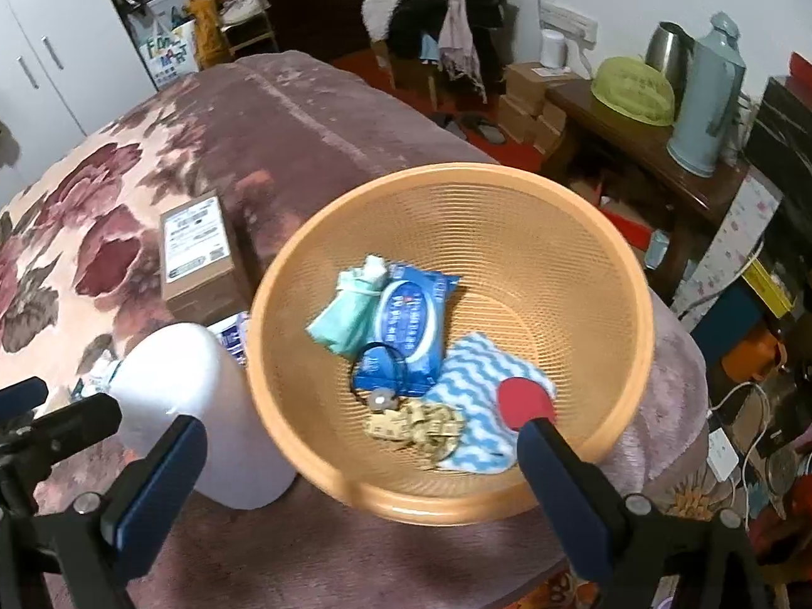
- From the camera's view, compared with the blue wavy cloth located at (475, 365), is the white canister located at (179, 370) right or left?
= left
- In the picture, would the white canister be moved right or left to get to the blue wipes pack?
= right
- Is the blue wipes pack under 2.5 cm across?
= No
